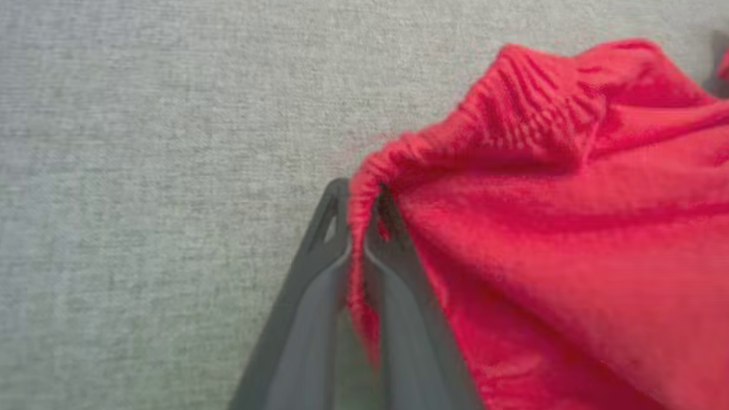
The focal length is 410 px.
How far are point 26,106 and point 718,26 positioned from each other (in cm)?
31.5

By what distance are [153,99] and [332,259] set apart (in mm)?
80

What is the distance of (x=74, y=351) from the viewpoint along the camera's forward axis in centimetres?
8.7

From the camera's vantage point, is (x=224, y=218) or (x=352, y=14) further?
(x=352, y=14)

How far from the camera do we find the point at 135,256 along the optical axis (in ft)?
0.319

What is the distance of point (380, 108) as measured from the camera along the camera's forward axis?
13.2 cm

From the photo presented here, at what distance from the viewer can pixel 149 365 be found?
0.296ft

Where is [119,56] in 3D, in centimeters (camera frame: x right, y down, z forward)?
(-7.7, -4.7, 11.8)

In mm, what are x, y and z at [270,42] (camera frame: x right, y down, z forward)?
(-33, -56, 134)

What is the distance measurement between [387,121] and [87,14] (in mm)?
106

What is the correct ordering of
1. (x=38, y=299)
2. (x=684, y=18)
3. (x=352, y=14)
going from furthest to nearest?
(x=684, y=18)
(x=352, y=14)
(x=38, y=299)

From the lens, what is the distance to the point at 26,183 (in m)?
0.097

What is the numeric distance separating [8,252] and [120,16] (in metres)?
0.083

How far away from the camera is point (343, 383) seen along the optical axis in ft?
0.323

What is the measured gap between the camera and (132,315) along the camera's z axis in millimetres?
93

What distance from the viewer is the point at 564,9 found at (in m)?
0.184

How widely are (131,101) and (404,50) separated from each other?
94 mm

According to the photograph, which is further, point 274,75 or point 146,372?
point 274,75

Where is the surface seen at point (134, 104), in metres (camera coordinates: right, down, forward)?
(-0.068, -0.030, 0.113)

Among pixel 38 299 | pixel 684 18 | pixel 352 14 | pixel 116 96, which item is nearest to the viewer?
pixel 38 299

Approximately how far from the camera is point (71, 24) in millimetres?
119

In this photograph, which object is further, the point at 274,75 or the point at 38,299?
the point at 274,75

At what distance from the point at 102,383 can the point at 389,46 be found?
132 mm
